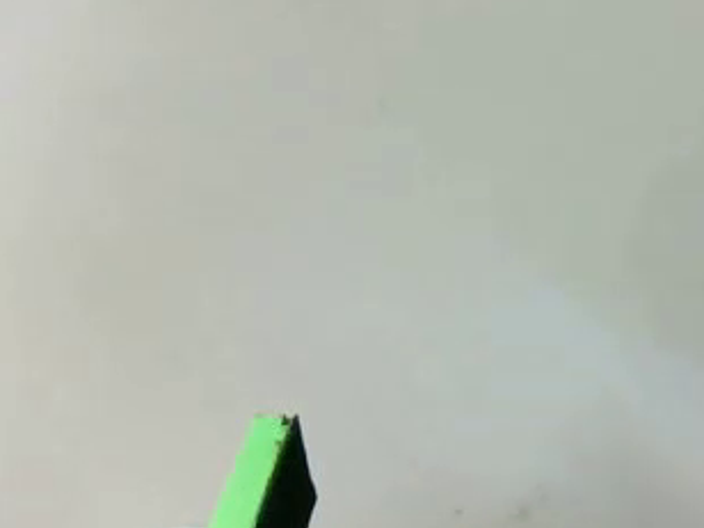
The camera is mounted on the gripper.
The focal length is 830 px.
Query: Find the distance between the point at (35, 174) and the camera.
Result: roughly 414 millimetres
Query: What depth does the camera see the point at (252, 147) at?
Result: roughly 391 millimetres
Query: What's the z-distance of the point at (611, 56) from the camera?
Result: roughly 368 millimetres
Query: please estimate depth for the point at (220, 220)
Result: roughly 384 millimetres
